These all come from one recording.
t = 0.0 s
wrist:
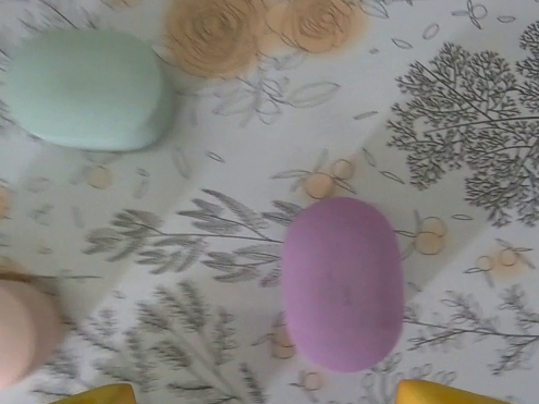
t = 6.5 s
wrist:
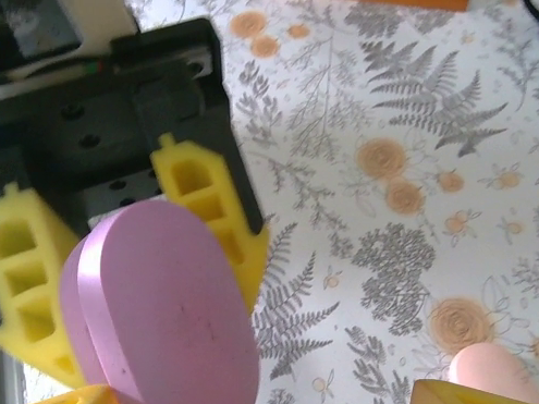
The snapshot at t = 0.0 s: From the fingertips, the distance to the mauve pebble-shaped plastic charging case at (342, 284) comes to 2.2 inches.
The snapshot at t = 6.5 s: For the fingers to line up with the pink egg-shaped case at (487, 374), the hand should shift 5.3 inches right.
